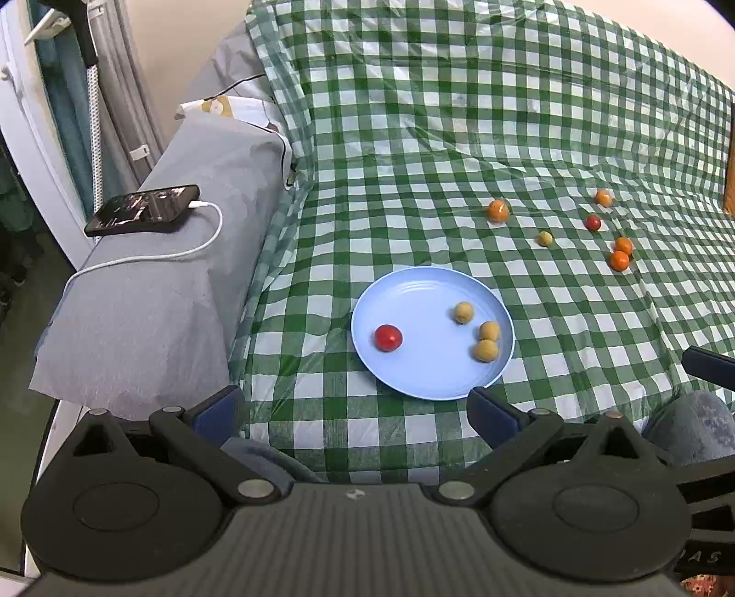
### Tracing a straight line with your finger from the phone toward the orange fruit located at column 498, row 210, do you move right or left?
right

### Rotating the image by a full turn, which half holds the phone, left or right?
left

